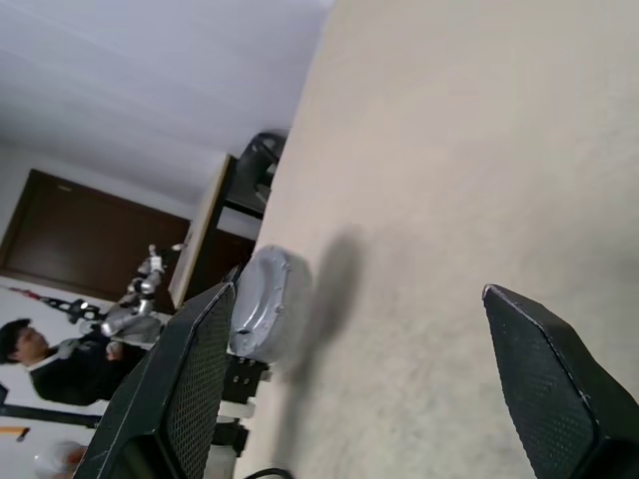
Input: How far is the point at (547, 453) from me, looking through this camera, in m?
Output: It's roughly 0.071 m from the lens.
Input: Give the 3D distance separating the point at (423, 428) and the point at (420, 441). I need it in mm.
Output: Approximately 7 mm.
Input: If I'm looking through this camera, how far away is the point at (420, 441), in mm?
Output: Looks like 208 mm.
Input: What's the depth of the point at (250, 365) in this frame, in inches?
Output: Roughly 13.0 in.
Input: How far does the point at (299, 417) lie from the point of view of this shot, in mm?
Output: 332 mm.
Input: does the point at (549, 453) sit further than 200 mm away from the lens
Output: No.
